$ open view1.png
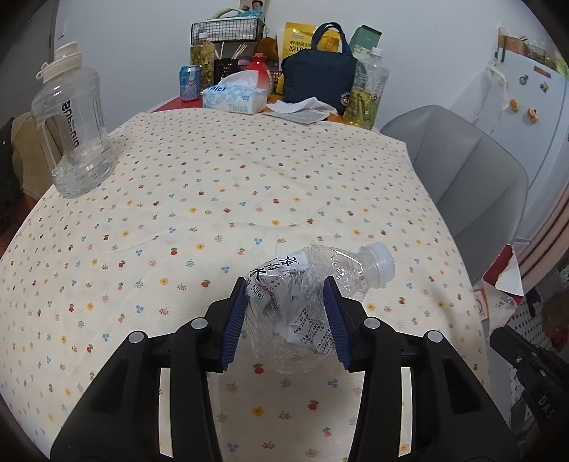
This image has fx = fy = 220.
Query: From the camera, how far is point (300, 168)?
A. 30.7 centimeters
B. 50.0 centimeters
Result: A. 30.7 centimeters
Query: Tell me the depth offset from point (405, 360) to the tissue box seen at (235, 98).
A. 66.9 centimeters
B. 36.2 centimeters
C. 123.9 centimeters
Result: B. 36.2 centimeters
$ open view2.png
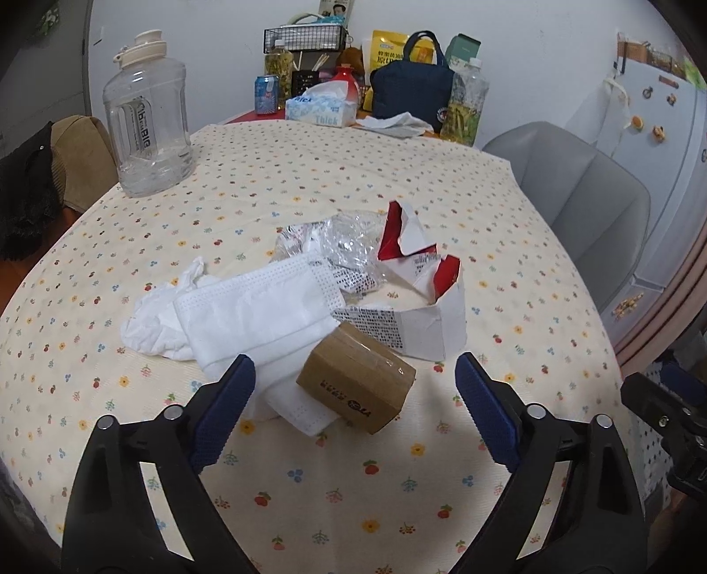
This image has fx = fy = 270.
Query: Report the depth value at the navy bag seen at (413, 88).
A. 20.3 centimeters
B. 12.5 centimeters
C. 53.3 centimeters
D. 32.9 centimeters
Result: C. 53.3 centimeters
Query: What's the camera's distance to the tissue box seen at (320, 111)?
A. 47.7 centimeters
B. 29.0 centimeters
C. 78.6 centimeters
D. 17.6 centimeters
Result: A. 47.7 centimeters
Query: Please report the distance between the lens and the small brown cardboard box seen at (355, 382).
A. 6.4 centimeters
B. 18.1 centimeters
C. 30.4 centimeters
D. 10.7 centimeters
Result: D. 10.7 centimeters
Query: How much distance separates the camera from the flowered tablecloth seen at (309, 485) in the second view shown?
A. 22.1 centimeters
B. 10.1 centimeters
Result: B. 10.1 centimeters
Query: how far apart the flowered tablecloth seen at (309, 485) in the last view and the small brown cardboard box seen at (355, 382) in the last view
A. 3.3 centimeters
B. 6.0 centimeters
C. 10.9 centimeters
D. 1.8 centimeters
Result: B. 6.0 centimeters
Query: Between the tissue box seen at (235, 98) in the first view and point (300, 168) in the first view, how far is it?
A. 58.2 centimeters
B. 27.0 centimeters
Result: B. 27.0 centimeters
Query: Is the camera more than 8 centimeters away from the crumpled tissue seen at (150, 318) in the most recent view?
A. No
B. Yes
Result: B. Yes
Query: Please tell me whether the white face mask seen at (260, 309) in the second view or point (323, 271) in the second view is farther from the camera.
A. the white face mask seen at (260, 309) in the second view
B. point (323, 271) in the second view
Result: B. point (323, 271) in the second view
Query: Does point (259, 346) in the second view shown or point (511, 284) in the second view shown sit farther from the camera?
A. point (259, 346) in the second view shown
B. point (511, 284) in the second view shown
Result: B. point (511, 284) in the second view shown
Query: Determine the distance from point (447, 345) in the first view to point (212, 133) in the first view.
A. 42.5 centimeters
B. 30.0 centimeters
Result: A. 42.5 centimeters
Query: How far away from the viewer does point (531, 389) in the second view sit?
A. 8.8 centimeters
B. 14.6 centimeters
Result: B. 14.6 centimeters
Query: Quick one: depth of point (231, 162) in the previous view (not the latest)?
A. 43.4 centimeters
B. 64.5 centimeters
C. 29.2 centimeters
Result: C. 29.2 centimeters
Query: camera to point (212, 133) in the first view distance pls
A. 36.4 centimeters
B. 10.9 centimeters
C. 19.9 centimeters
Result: A. 36.4 centimeters
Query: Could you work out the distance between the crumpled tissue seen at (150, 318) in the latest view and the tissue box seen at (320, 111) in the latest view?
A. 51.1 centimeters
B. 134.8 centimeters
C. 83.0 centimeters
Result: A. 51.1 centimeters
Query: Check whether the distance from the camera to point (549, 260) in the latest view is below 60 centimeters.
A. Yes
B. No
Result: A. Yes
